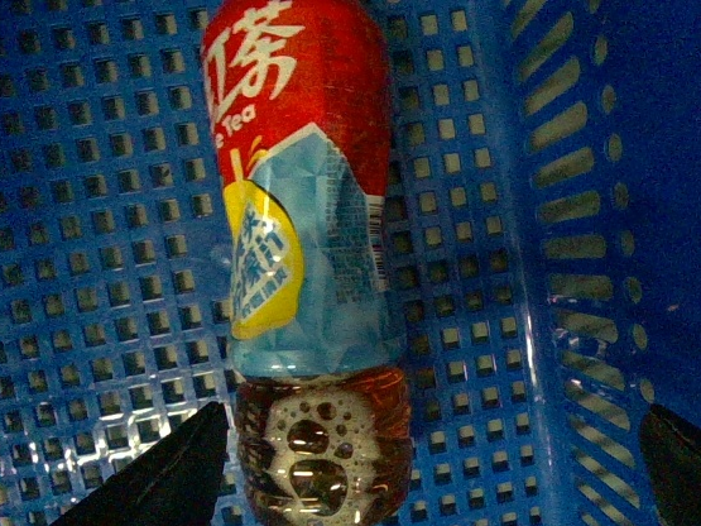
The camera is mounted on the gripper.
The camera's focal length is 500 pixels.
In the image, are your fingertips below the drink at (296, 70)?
Yes

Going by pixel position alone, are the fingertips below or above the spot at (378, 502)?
Above

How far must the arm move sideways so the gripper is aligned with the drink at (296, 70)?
Left 3.5 cm

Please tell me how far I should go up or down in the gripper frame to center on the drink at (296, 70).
Up 5.7 cm

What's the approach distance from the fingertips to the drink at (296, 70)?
8.7 cm

